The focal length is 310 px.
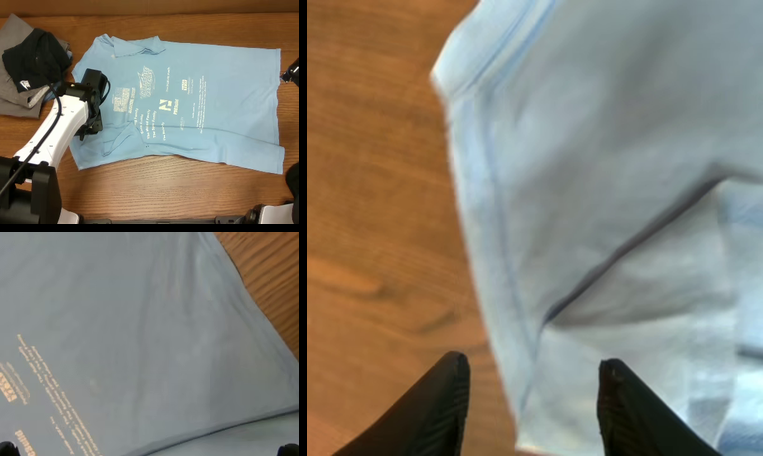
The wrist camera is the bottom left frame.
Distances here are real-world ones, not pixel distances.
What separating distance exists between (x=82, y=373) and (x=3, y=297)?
14.0 cm

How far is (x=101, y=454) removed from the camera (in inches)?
14.50

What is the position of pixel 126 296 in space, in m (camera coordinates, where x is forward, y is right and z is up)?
(0.326, -0.024, 0.051)

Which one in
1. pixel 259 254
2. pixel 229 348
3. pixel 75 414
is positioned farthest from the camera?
pixel 75 414

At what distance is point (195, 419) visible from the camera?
0.325 metres

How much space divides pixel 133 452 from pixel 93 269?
0.703 feet

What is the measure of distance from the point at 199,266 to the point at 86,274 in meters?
0.124

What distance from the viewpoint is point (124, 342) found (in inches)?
13.23

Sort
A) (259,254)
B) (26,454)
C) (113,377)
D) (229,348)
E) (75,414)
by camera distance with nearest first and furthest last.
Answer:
1. (259,254)
2. (229,348)
3. (113,377)
4. (75,414)
5. (26,454)

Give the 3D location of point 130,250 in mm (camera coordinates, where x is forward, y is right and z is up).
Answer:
(317, -19, 96)

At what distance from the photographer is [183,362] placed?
0.319 m

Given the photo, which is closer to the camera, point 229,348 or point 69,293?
point 229,348

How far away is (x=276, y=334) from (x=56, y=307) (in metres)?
0.240

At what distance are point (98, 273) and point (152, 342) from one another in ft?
0.316

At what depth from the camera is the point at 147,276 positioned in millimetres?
316

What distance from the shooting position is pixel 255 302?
11.34 inches

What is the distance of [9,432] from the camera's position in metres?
0.409

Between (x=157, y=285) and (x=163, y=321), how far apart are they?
37mm

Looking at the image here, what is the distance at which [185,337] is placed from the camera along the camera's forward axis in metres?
0.314

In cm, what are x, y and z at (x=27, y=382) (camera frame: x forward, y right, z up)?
(38.6, -15.6, -4.9)

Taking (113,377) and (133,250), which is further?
(113,377)

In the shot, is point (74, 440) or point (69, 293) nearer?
point (69, 293)

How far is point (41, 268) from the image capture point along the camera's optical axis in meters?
0.353
